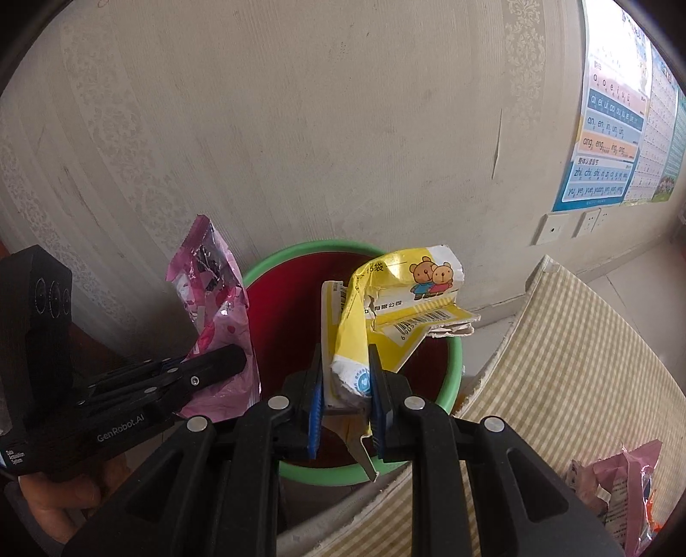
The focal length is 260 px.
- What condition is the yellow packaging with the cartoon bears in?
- Torn and crumpled
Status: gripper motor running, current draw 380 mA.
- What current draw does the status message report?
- The status message reports a current draw of 380 mA.
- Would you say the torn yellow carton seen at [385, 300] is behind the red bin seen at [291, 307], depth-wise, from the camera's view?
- Nope.
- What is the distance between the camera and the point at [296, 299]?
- 0.341 meters.
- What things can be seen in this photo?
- There are black grippers, yellow packaging with cartoon bears, pink wrappers, a round bin with a green rim, a checked table cover, wall sockets and posters on a patterned wall.
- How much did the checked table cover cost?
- I can't tell the price of the table cover from a photo.
